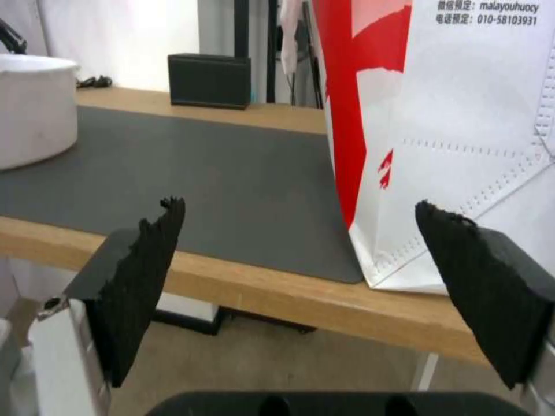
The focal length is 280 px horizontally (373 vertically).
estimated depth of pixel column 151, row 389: 107.9 cm.
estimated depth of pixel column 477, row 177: 20.4 cm.
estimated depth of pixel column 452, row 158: 20.3 cm.
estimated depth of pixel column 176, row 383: 109.7 cm.
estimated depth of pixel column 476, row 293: 9.3 cm.
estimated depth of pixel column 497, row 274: 8.5 cm.
